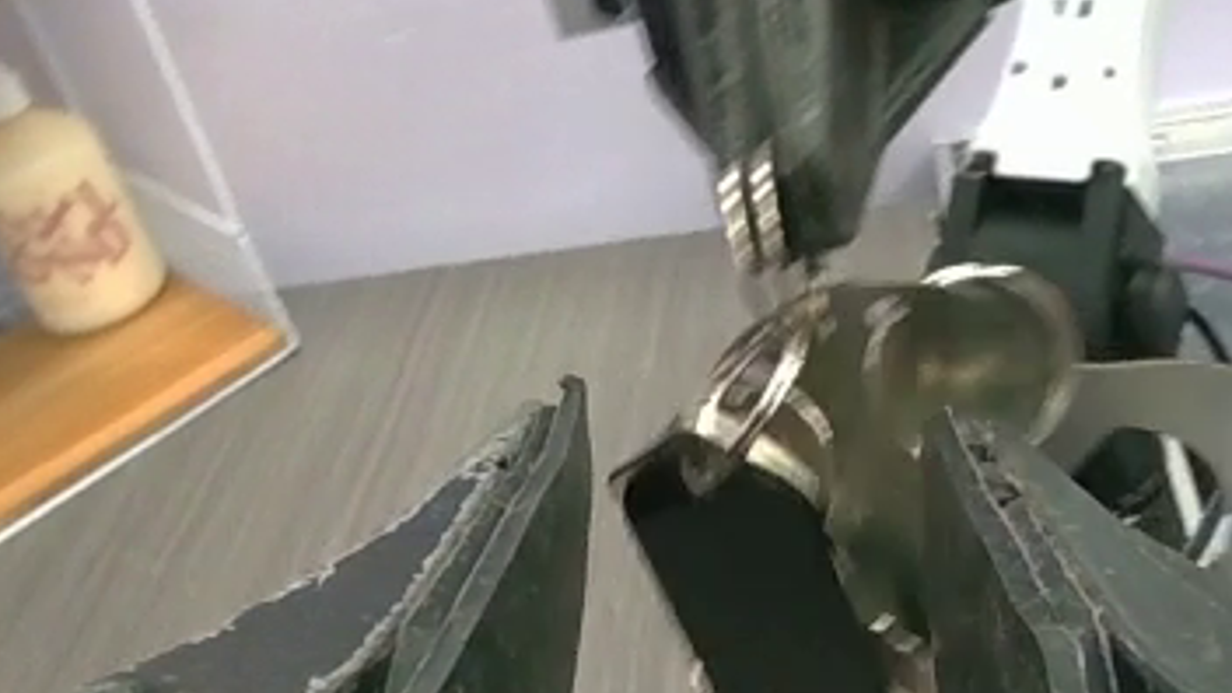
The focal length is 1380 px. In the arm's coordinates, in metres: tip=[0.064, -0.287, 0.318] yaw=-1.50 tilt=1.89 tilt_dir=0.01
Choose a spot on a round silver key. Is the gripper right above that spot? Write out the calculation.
Round silver key: at (971, 351)
Going straight down, the gripper lands at: (763, 442)
Offset right in the image: about 0.024 m
Offset up in the image: about 0.006 m
Image right, in the arm's axes = (cos(yaw), sin(yaw)) = (cos(-1.50), sin(-1.50)) = (0.071, -0.997)
Image up, in the arm's axes = (-sin(yaw), cos(yaw)) = (0.997, 0.071)
Move = offset right * image right + offset up * image up = 0.024 * (0.071, -0.997) + 0.006 * (0.997, 0.071) = (0.008, -0.024) m
New position = tip + move = (0.064, -0.287) + (0.008, -0.024) = (0.072, -0.311) m
Distance to move = sqrt(0.008^2 + (-0.024)^2) = 0.025 m
Lined up (within 0.02 m)? 0.025 >= 0.02, so no
